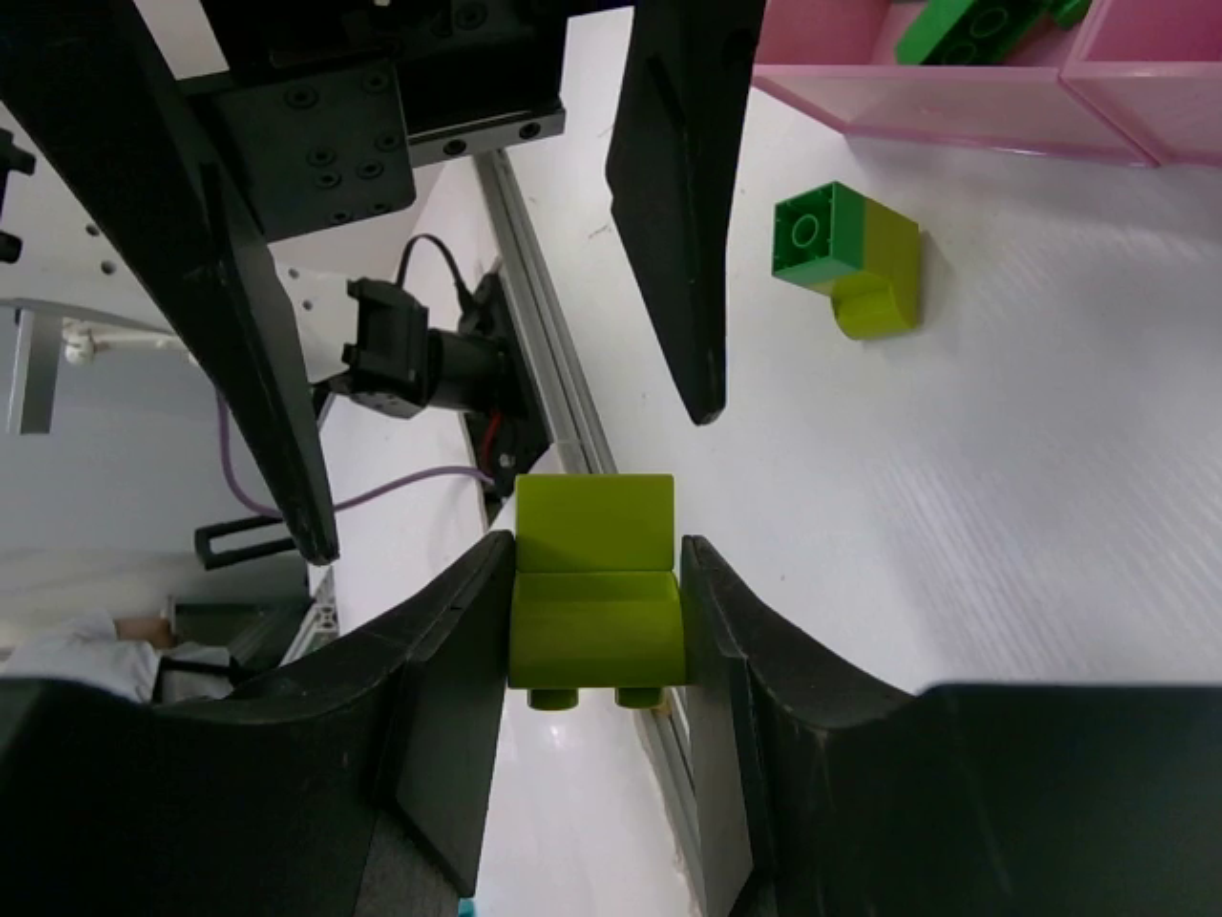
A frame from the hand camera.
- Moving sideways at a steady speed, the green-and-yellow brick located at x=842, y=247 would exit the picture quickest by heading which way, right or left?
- right
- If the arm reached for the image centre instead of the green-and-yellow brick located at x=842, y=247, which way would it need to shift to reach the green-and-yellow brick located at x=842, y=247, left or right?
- right
